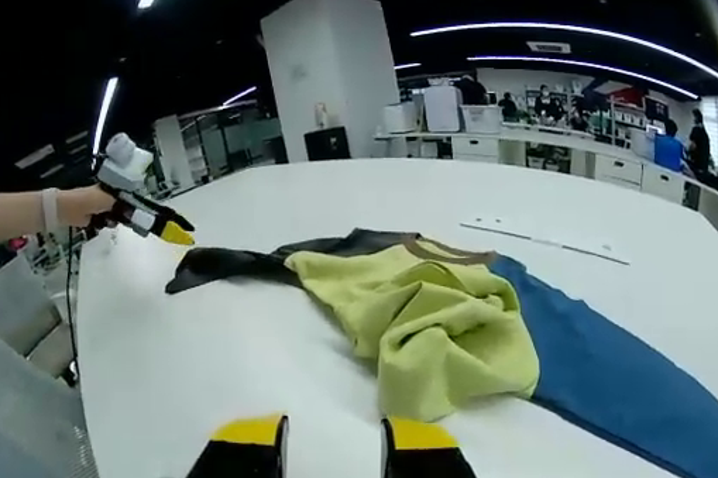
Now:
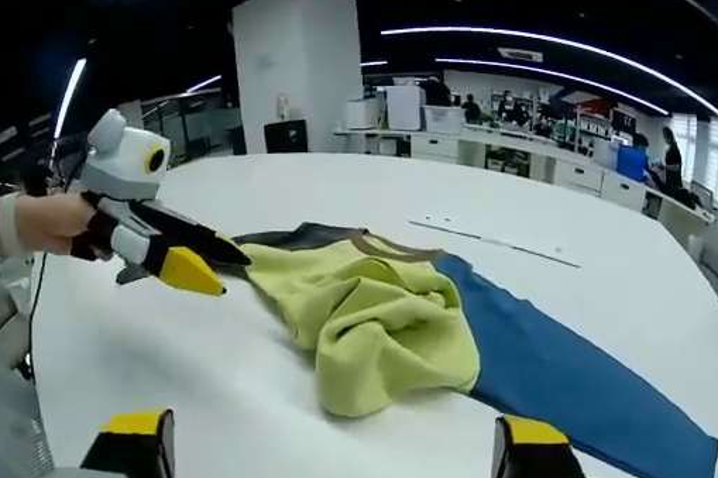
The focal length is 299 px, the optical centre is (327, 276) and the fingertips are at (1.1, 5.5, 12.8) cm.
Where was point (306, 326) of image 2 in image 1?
[365, 334]
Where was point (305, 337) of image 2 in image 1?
[365, 345]
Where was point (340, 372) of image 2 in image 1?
[403, 380]
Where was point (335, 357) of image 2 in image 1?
[398, 365]
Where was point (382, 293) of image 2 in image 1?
[444, 298]
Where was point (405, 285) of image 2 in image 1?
[465, 289]
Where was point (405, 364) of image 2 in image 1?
[469, 370]
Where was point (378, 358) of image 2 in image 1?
[442, 365]
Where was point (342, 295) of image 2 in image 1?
[402, 301]
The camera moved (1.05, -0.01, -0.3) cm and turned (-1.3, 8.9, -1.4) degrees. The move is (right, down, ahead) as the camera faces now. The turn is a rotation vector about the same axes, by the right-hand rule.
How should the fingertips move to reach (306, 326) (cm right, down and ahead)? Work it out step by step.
In image 1: (365, 334)
Lens distortion: too large to triangulate
Estimated depth ≈ 23.4 cm
Right of the camera = (x - centre x) · depth / focal length = (306 - 327) · 23.4 / 299 = -1.6 cm
Down from the camera = (y - centre y) · depth / focal length = (326 - 276) · 23.4 / 299 = 3.9 cm
From the fingertips = (right, down, depth) - fingertips = (-1.6, 3.9, 23.4) - (1.1, 5.5, 12.8) = (-2.7, -1.6, 10.6) cm
Is that point where the fingertips would close? no
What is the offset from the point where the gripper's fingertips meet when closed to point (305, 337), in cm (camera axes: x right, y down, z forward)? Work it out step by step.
In image 1: (365, 345)
Lens distortion: too large to triangulate
Estimated depth ≈ 23.3 cm
Right of the camera = (x - centre x) · depth / focal length = (305 - 327) · 23.3 / 299 = -1.7 cm
Down from the camera = (y - centre y) · depth / focal length = (337 - 276) · 23.3 / 299 = 4.8 cm
From the fingertips = (right, down, depth) - fingertips = (-1.7, 4.8, 23.3) - (1.1, 5.5, 12.8) = (-2.8, -0.7, 10.5) cm
Is that point where the fingertips would close? no
